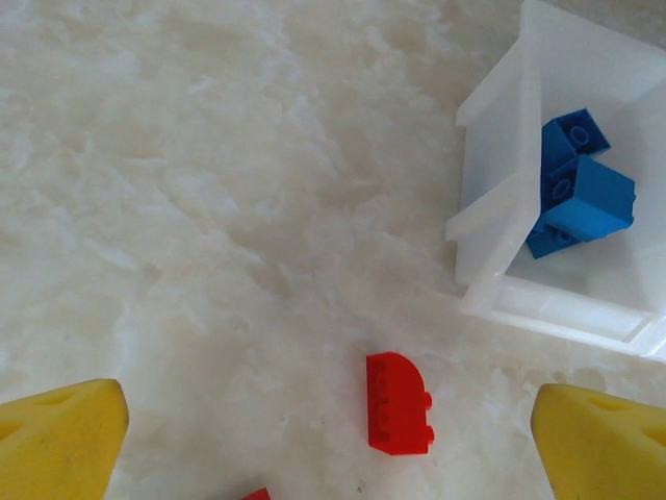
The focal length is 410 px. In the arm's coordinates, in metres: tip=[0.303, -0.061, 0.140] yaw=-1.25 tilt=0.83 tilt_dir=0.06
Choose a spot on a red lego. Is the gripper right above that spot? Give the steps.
Red lego: at (399, 403)
Spot straight below the gripper: (260, 399)
Offset right in the picture ≈ 0.063 m
Offset up in the picture ≈ -0.001 m
Picture right, in the arm's axes = (cos(yaw), sin(yaw)) = (cos(-1.25), sin(-1.25)) = (0.315, -0.949)
Picture up, in the arm's axes = (-sin(yaw), cos(yaw)) = (0.949, 0.315)
Move = offset right × picture right + offset up × picture up = 0.063 × (0.315, -0.949) + (-0.001) × (0.949, 0.315) = (0.019, -0.060) m
Target = tip + move = (0.303, -0.061) + (0.019, -0.060) = (0.322, -0.121) m
Distance to move = √(0.019² + (-0.060)²) = 0.063 m
Lined up (within 0.02 m)? 0.063 ≥ 0.02, so no
